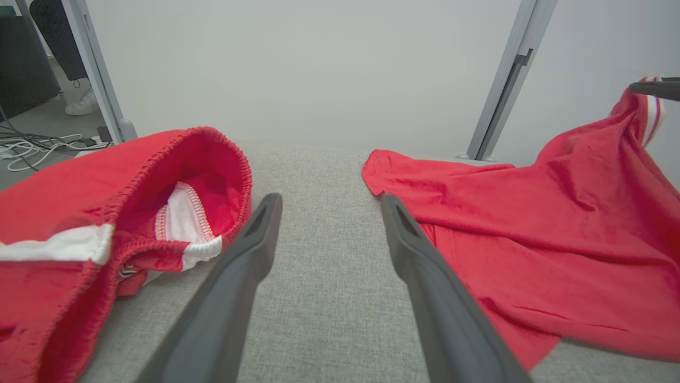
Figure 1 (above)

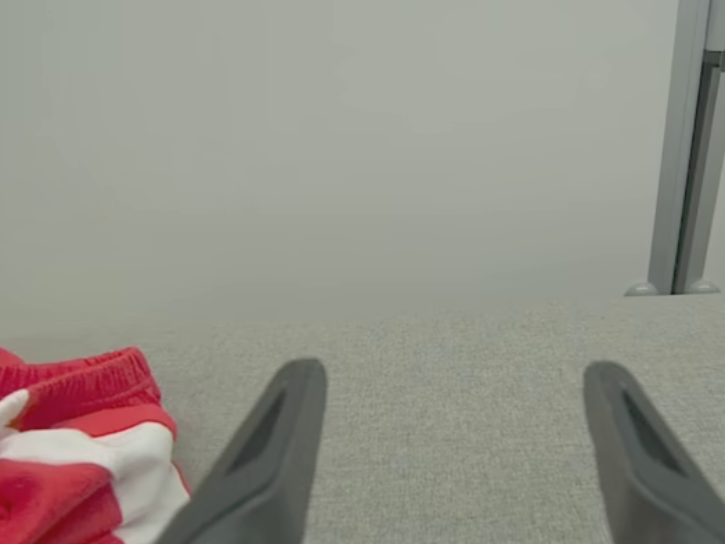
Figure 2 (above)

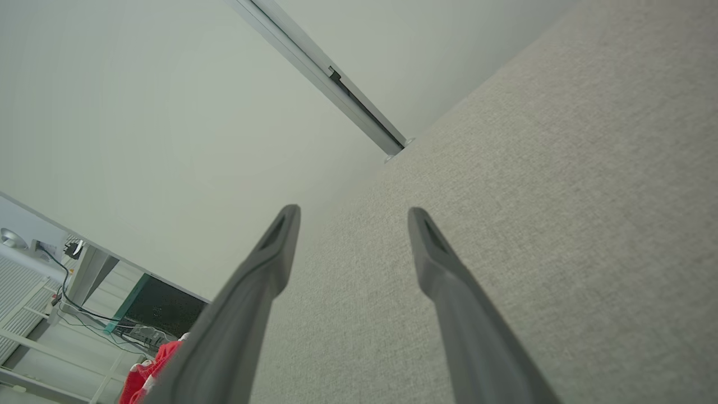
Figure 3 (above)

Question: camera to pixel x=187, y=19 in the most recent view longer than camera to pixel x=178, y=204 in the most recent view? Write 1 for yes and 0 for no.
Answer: 0

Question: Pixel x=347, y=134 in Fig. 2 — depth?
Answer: 72.8 cm

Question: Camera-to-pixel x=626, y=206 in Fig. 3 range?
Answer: 14.7 cm

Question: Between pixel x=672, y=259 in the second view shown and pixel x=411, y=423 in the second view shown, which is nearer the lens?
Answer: Pixel x=411, y=423 in the second view shown

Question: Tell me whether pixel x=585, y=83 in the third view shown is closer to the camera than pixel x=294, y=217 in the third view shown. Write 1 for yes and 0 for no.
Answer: 0

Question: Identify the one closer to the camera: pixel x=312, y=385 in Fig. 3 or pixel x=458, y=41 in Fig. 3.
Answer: Pixel x=312, y=385 in Fig. 3

